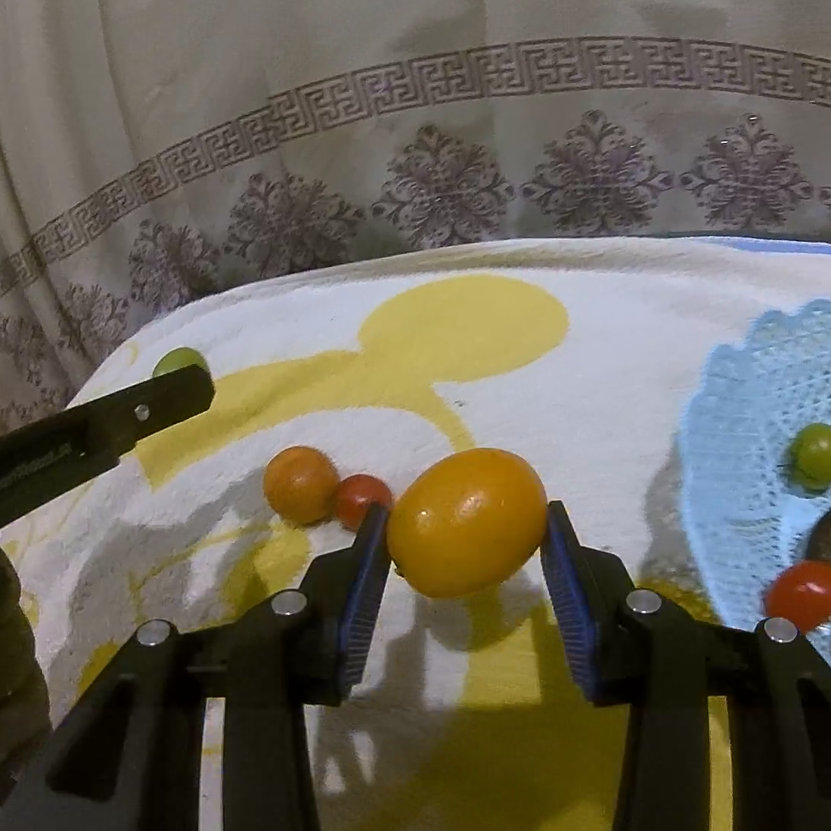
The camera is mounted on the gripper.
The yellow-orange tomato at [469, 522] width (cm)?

Approx. 4.0 cm

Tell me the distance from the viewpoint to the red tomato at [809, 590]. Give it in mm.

Approx. 111 mm

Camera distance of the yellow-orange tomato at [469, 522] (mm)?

Approx. 104 mm

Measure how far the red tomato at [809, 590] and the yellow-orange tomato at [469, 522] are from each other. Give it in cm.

Approx. 11.7 cm

